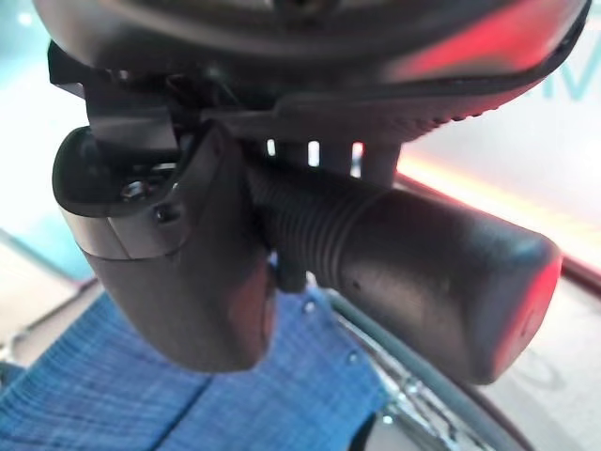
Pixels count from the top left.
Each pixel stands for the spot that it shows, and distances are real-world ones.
Estimate the distance that separates point column 397, row 116 and point column 307, row 255. Answer: 4.3 cm
How far away does point column 190, row 327 sit from the point where this was shot? Answer: 7.4 cm
Depth reading at point column 388, row 257? Answer: 6.9 cm
How far into the scene is point column 457, row 228, counting from the camera? Answer: 6.4 cm
Distance between point column 388, row 257 and point column 190, row 327 please Answer: 5.4 cm
What distance is point column 307, row 255 from the camera at? Answer: 8.4 cm
In this picture, how far from the camera is point column 167, row 274? Answer: 6.5 cm
